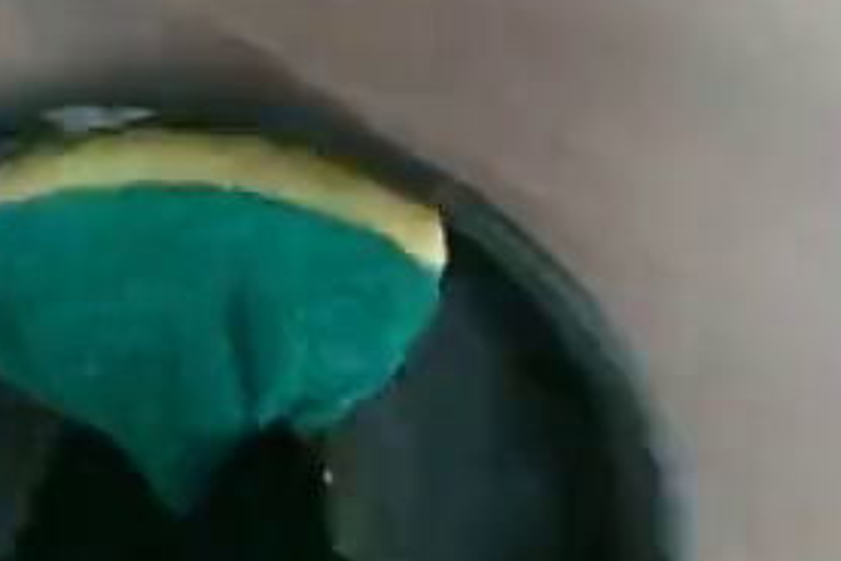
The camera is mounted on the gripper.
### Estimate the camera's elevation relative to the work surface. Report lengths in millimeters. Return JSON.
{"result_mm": 169}

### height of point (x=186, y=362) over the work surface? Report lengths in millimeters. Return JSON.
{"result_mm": 46}

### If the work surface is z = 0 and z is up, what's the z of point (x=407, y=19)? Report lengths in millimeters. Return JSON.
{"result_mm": 0}

